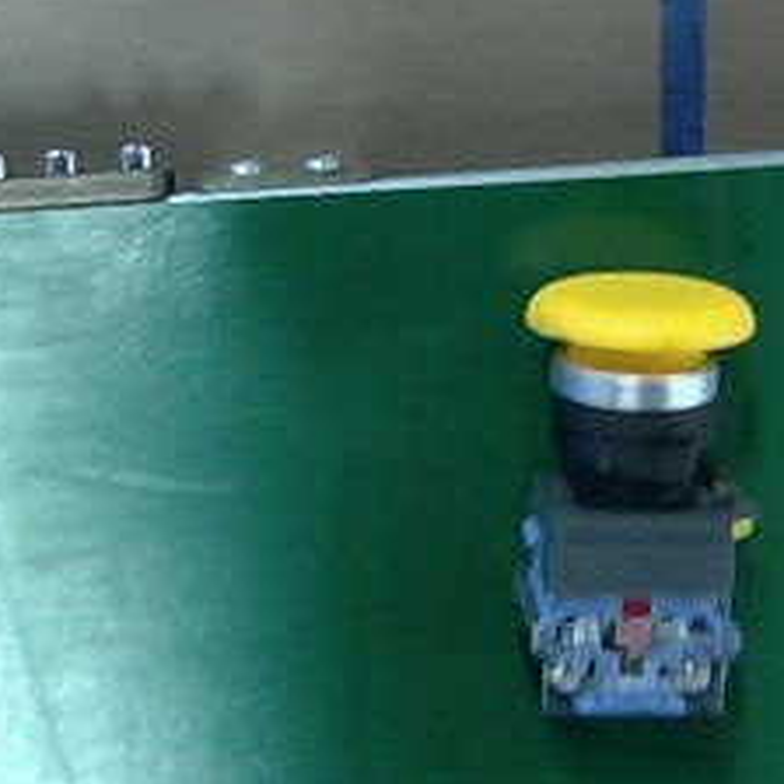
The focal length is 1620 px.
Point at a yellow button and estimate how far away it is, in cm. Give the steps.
Position in the image: (617, 320)
Edge pixels: (526, 323), (754, 323)
Apparent size = 754 - 526 = 228 px
Real size ≈ 4.1 cm
Distance from the camera = focal length × real size / apparent size = 1620 × 4.1 / 228 = 29.1 cm
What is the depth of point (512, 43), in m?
0.368
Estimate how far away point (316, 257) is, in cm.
31.1
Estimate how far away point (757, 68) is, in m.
0.366
